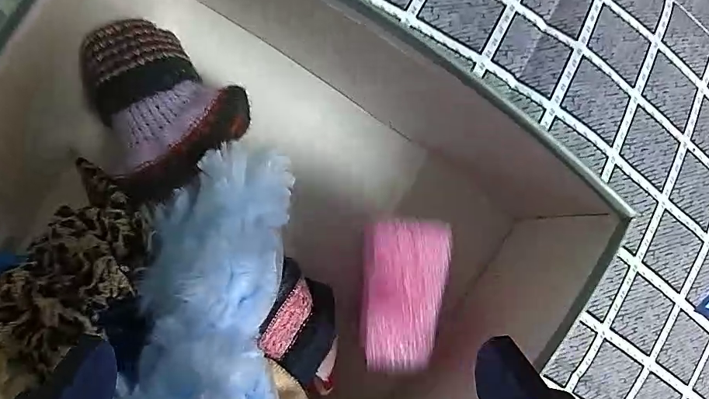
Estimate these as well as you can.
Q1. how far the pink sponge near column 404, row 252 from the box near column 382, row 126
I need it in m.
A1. 0.086 metres

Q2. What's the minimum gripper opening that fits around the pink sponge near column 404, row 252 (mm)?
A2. 26 millimetres

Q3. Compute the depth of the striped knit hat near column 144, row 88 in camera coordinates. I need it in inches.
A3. 7.0 inches

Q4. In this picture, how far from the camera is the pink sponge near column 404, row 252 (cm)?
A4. 14.7 centimetres

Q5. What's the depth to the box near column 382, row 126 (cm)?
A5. 21.6 centimetres

